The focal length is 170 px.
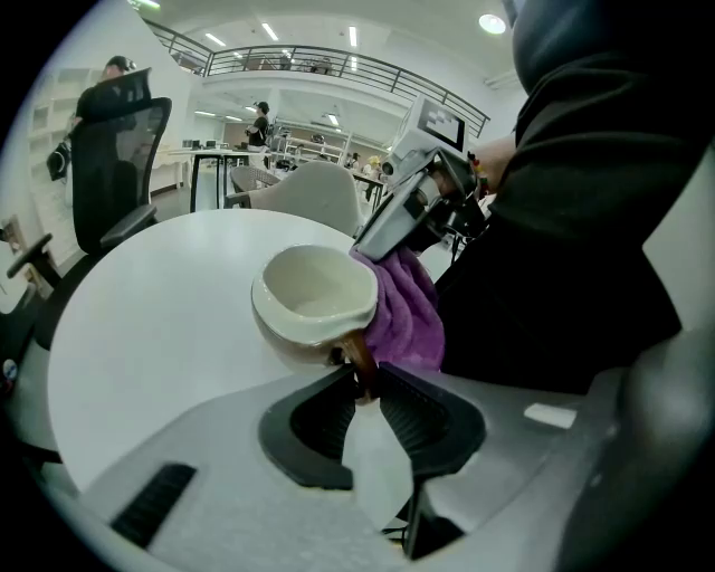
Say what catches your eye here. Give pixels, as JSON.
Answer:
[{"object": "cream ceramic mug", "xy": [313, 294]}]

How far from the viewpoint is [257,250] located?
23.7cm

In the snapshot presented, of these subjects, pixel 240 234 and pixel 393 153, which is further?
pixel 240 234

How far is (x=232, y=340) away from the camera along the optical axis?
0.426 ft

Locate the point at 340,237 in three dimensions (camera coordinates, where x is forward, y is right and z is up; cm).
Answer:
(36.1, -5.4, 10.0)

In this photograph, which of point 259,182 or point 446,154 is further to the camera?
point 259,182

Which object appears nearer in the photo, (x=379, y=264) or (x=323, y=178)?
(x=379, y=264)

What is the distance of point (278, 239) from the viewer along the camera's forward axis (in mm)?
278

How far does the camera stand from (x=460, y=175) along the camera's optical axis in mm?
131

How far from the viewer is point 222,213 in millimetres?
276

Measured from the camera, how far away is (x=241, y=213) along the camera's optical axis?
298 mm

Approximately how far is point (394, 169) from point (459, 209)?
0.09 meters

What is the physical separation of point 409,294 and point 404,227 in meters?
0.07

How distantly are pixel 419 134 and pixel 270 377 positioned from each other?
0.25 m

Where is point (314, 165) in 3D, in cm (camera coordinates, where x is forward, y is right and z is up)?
(62.2, -21.5, 50.1)

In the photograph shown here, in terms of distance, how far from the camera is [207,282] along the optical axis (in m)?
0.16

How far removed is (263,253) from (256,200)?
50.4 centimetres

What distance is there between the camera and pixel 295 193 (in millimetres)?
636
